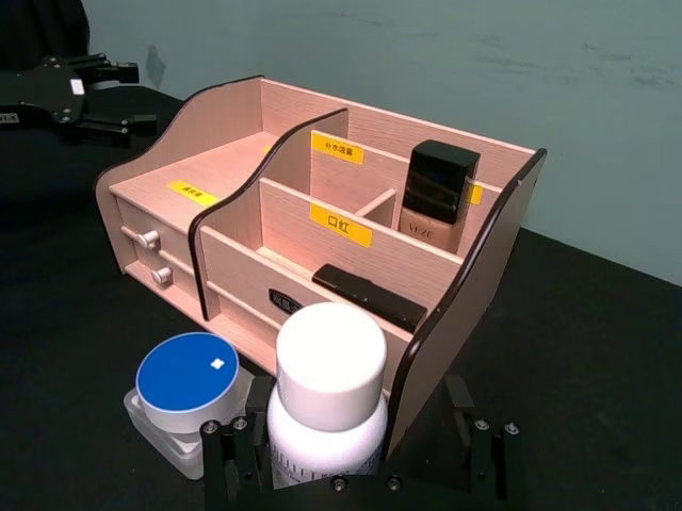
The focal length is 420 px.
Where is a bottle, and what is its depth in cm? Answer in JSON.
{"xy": [441, 172], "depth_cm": 25.0}
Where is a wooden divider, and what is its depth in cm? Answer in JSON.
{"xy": [403, 265], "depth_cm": 25.8}
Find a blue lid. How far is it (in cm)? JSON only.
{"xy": [190, 369], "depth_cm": 22.6}
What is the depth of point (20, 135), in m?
0.602
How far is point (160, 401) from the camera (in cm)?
20.9
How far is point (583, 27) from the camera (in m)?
0.366
